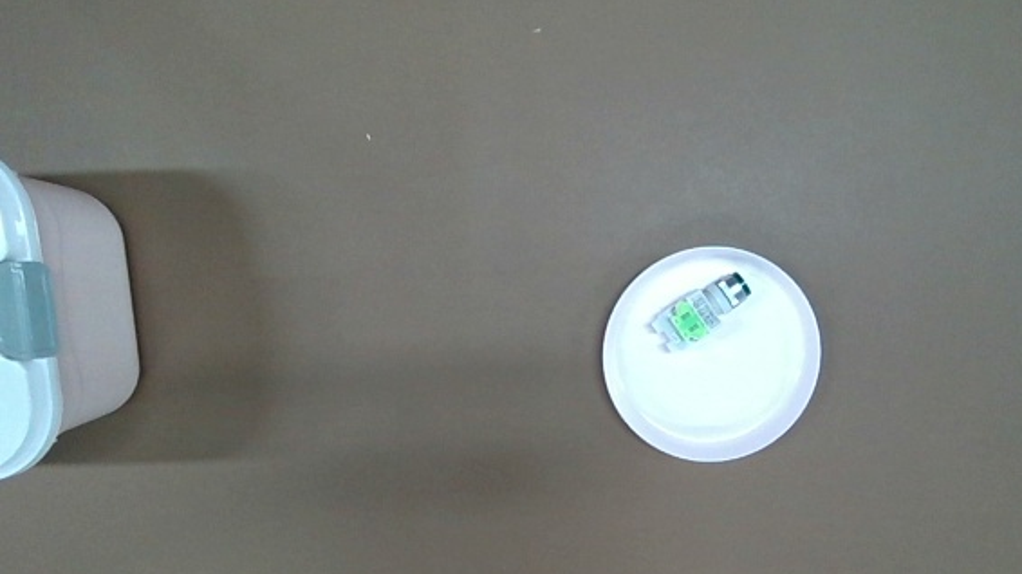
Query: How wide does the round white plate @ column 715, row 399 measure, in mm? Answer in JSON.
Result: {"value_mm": 183}
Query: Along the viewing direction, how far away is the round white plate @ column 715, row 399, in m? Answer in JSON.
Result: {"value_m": 0.611}
